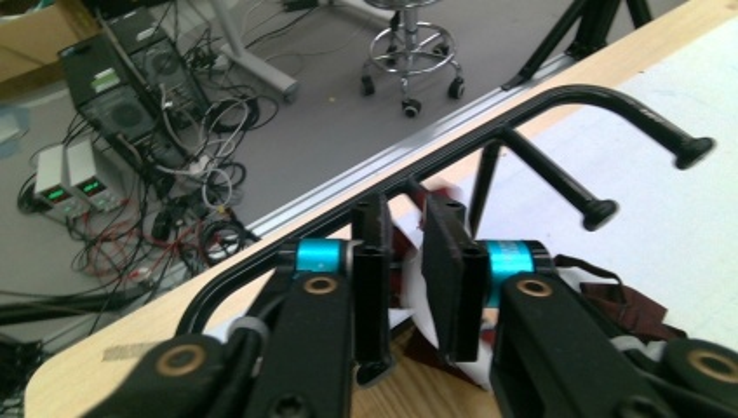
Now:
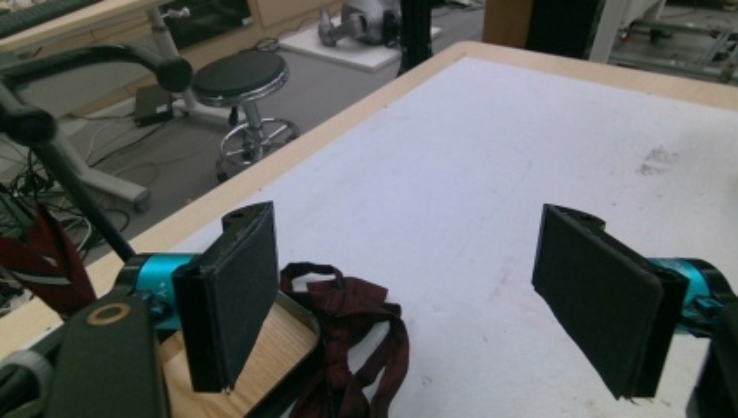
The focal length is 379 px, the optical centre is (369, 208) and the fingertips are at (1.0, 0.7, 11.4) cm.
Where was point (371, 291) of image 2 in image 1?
[649, 307]
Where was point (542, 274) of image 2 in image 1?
out of view
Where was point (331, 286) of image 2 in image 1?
[610, 293]
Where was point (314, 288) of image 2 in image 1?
[587, 289]
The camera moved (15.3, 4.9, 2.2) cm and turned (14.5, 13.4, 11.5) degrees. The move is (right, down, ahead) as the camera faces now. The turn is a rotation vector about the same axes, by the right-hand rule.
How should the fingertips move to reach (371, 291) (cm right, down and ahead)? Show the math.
Same point in image 1: (649, 307)
Lens distortion: small
Without the rotation = (649, 307) rotated by (-14.5, -13.4, -11.5) degrees = (567, 348)
Parallax in x = 567 - 371 = 196 px
Pixels from centre = 567 - 369 = 198 px
Depth = (focal length · move right - pixels from centre · move ahead) / parallax = (379 · 15.3 - 198 · 2.2) / 196 = (5798.7 - 435.6) / 196 = 5363.1 / 196 = 27.4 cm
Right of the camera = (x - centre x) · depth / focal length = (371 - 369) · 27.4 / 379 = 0.1 cm
Down from the camera = (y - centre y) · depth / focal length = (291 - 208) · 27.4 / 379 = 6.0 cm
From the fingertips = (right, down, depth) - fingertips = (0.1, 6.0, 27.4) - (1.0, 0.7, 11.4) = (-0.9, 5.3, 16.0) cm
If I closed now, would that point be between the fingertips? no
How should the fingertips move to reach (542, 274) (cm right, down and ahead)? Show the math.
Same point in image 1: out of view, so can't triangulate
Estimated depth ≈ 10.4 cm
Right of the camera = (x - centre x) · depth / focal length = (542 - 369) · 10.4 / 379 = 4.7 cm
Down from the camera = (y - centre y) · depth / focal length = (274 - 208) · 10.4 / 379 = 1.8 cm
From the fingertips = (right, down, depth) - fingertips = (4.7, 1.8, 10.4) - (1.0, 0.7, 11.4) = (3.7, 1.1, -1.0) cm
If I closed now, would that point be between the fingertips? maybe
